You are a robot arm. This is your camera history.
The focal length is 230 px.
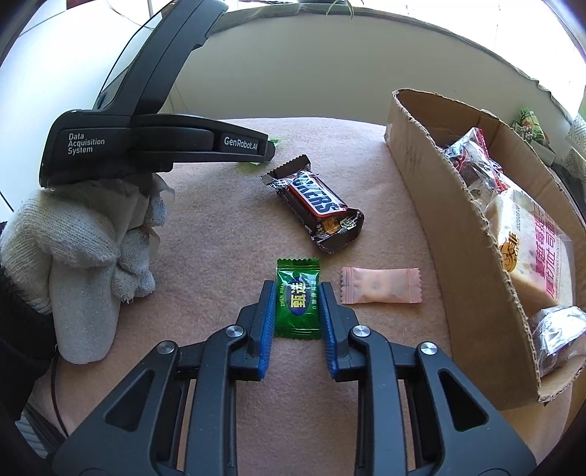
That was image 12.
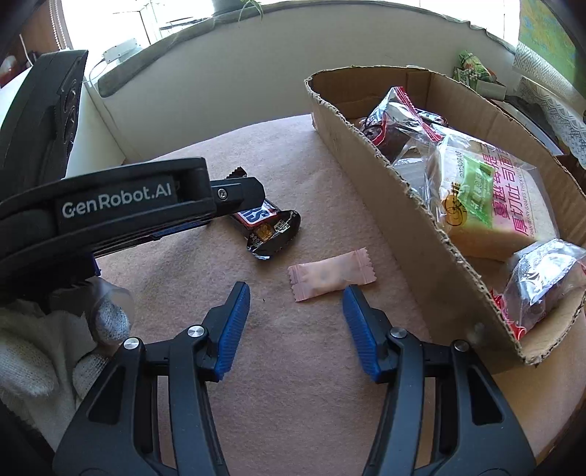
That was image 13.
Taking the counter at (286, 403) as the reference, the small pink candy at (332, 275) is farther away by 3.7 cm.
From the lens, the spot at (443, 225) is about 9.4 cm away.
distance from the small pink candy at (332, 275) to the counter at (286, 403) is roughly 7.7 cm
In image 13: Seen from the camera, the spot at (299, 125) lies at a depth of 23.7 cm.
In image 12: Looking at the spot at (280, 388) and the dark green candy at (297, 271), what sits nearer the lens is the spot at (280, 388).
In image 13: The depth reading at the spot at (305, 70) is 50.2 cm.
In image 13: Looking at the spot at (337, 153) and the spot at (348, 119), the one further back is the spot at (348, 119).
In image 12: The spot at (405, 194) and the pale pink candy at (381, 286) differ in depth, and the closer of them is the pale pink candy at (381, 286).
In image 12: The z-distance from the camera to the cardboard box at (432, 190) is 12.0 cm.
